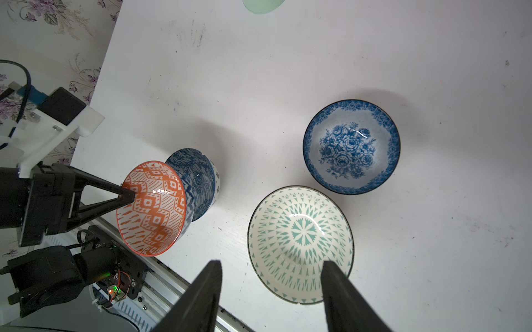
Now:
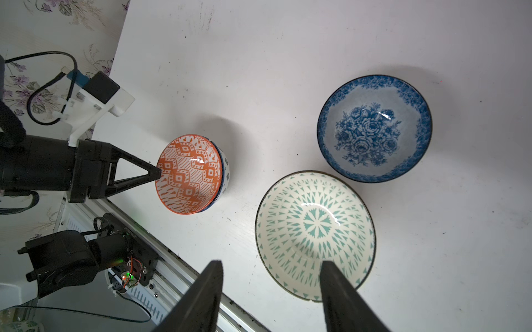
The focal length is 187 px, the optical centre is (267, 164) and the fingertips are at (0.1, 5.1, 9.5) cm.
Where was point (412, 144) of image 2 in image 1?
[385, 160]
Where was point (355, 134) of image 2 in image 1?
[336, 150]
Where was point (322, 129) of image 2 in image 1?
[307, 145]
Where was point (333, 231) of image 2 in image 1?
[318, 239]
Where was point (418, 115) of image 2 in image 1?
[389, 135]
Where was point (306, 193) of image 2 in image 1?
[294, 205]
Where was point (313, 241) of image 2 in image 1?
[300, 249]
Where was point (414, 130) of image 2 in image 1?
[386, 148]
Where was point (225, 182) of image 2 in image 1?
[216, 195]
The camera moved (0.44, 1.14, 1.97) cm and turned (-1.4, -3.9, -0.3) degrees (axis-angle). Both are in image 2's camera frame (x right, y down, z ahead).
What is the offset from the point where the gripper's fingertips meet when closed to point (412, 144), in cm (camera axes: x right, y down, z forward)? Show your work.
Match in image 1: (385, 160)
Lens distortion: small, but non-square pixels can throw off triangulation
Estimated depth ≈ 21.2 cm
Right of the camera = (x - centre x) * depth / focal length = (412 - 267) * 21.2 / 187 = 16.4 cm
Down from the camera = (y - centre y) * depth / focal length = (144 - 164) * 21.2 / 187 = -2.3 cm
From the fingertips = (right, down, depth) - fingertips = (16.4, -2.3, 21.2) - (0.1, 5.1, 9.5) = (16.3, -7.4, 11.7) cm
If I closed now, would that point be between the fingertips? no
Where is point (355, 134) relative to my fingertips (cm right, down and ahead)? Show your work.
Match in image 1: (336, 150)
Lens distortion: small, but non-square pixels can throw off triangulation
Estimated depth ≈ 26.1 cm
Right of the camera ≈ 12.3 cm
Down from the camera ≈ -3.9 cm
From the fingertips = (right, down, depth) - fingertips = (12.3, -3.9, 26.1) - (0.1, 5.1, 9.5) = (12.2, -9.0, 16.6) cm
If I closed now, would that point be between the fingertips? no
